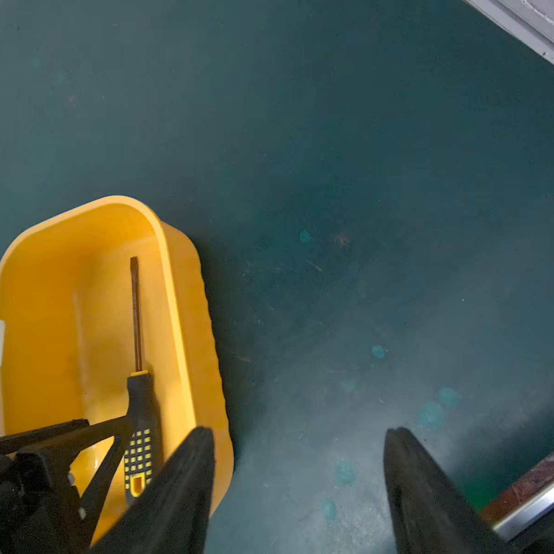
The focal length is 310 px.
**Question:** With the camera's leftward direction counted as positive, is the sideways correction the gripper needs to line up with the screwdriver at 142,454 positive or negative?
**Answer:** Positive.

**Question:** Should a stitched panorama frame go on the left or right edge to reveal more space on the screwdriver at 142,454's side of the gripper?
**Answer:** Left.

